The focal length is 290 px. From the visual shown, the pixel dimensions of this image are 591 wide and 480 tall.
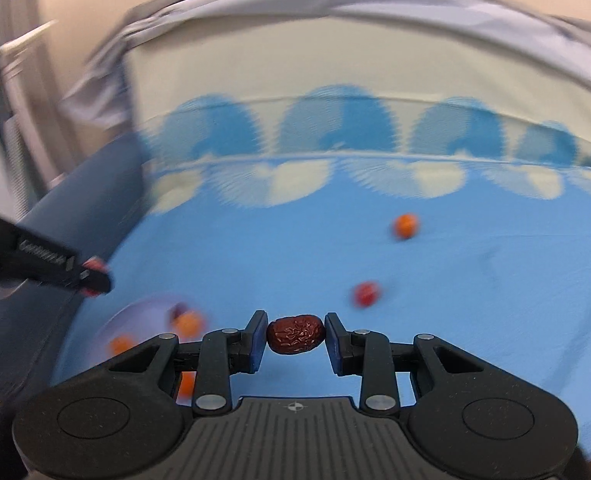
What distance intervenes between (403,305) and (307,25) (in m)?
0.56

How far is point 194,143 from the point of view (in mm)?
609

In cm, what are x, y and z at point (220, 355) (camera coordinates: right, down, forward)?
(-2.2, 3.4, 7.9)

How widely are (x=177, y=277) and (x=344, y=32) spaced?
0.57 meters

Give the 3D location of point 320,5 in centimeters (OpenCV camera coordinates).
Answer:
(5.0, -47.4, 43.7)

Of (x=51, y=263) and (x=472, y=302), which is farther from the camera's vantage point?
(x=472, y=302)

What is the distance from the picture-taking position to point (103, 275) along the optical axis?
194 millimetres

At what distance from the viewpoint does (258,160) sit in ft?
2.07

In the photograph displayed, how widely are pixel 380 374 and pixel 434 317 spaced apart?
0.918 feet

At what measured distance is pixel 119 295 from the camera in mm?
397

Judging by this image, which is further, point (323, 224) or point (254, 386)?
point (323, 224)

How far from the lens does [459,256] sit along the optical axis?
14.47 inches

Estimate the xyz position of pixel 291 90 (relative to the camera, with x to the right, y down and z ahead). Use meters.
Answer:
(-0.010, -0.316, 0.549)

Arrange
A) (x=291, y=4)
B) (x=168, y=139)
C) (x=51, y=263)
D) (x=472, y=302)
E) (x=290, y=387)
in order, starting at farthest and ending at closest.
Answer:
(x=168, y=139)
(x=291, y=4)
(x=472, y=302)
(x=290, y=387)
(x=51, y=263)

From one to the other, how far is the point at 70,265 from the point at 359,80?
0.59 meters

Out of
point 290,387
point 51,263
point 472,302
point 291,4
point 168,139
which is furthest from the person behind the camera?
point 168,139

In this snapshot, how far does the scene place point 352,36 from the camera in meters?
0.48

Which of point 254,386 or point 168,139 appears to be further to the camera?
point 168,139

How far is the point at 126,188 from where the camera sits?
53.8 cm

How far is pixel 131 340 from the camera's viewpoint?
318 millimetres

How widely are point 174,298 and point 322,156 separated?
0.43m

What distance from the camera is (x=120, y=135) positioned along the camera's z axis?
0.65 metres

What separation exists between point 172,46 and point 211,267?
517 mm
